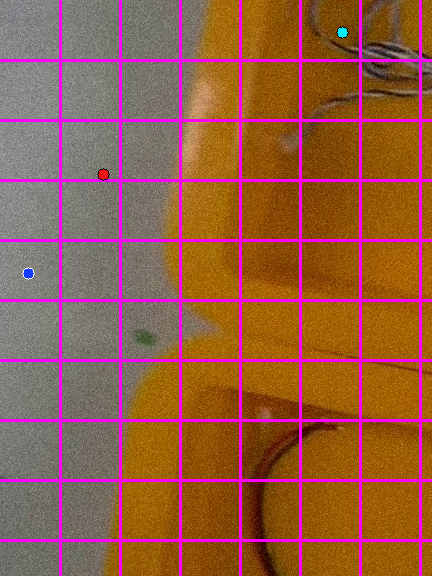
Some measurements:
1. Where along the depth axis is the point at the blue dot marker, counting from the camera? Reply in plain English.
In this image, the depth of the point at the blue dot marker is roughly 26.6 cm.
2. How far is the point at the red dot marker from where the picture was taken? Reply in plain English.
Measured from the camera, the point at the red dot marker is 26.3 cm away.
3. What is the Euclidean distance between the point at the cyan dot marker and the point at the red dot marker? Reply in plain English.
The actual distance between the point at the cyan dot marker and the point at the red dot marker is close to 9.9 cm.
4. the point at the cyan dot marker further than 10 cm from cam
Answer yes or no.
yes
